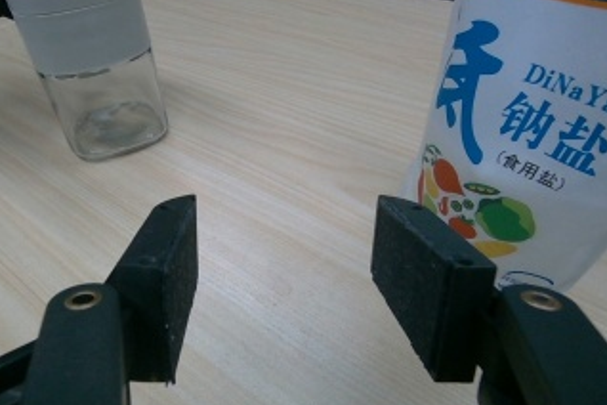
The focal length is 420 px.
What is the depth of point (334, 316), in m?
0.20
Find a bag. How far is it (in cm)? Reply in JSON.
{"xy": [544, 132], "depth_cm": 12.4}
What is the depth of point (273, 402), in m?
0.17
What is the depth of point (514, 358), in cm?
6.0
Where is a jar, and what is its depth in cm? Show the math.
Location: (98, 67)
Edge pixels: (36, 70), (150, 39)
Span in pixels = √((150 − 36)² + (70 − 39)²) = 118 px
Actual span ≈ 7.3 cm
Distance from the camera = focal length × actual span / span in pixels = 420 × 7.3 / 118 = 26.0 cm
